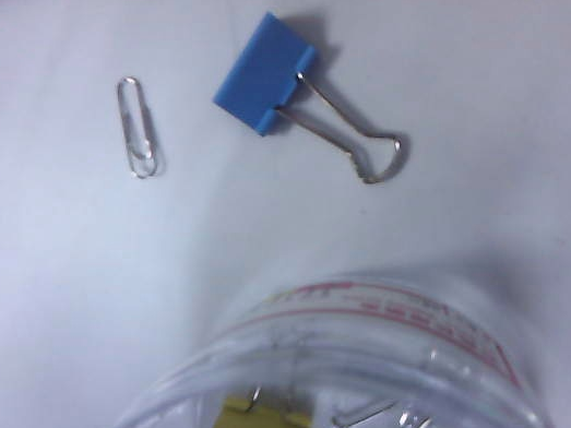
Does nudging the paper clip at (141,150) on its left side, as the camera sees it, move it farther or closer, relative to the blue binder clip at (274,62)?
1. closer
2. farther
1. closer
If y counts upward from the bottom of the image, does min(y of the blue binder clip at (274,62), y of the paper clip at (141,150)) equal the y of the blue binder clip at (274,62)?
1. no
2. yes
1. no
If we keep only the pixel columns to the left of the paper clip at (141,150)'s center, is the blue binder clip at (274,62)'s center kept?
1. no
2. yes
1. no
